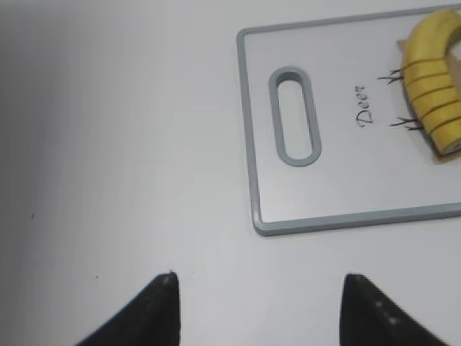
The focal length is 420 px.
For alignment with the banana @ (433, 94), what lateral step should the arm take (inches)? -> 5.9 in right
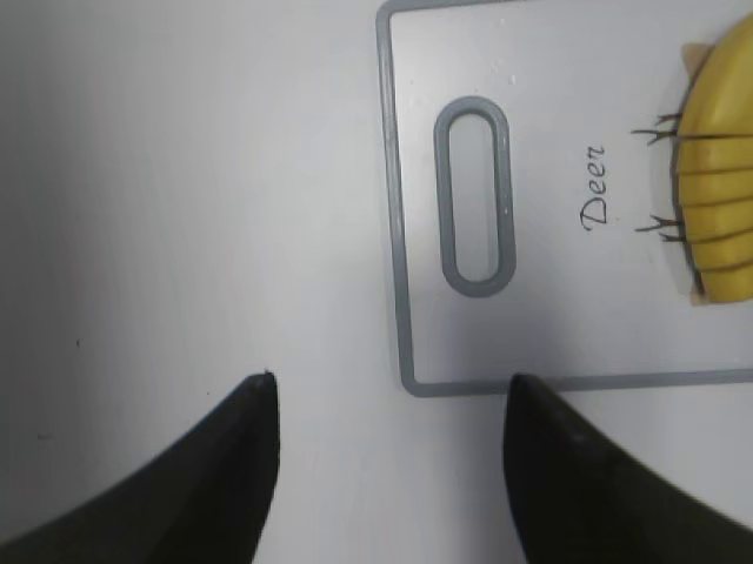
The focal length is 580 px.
For alignment with the banana @ (731, 252), what lateral step should the arm take (inches)? -> 6.5 in right
